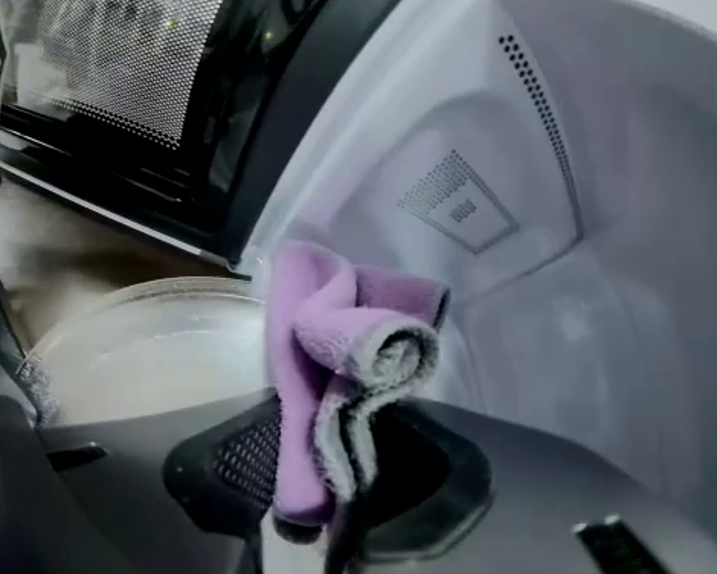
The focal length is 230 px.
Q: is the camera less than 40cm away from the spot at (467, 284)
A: yes
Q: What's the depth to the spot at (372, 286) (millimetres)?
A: Looks like 114mm.
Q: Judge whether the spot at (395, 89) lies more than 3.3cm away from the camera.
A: yes
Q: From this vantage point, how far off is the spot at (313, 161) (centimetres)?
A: Around 9.9cm.
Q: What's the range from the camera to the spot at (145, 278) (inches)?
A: About 5.0in.
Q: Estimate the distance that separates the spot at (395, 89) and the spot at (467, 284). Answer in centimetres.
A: approx 23.3cm
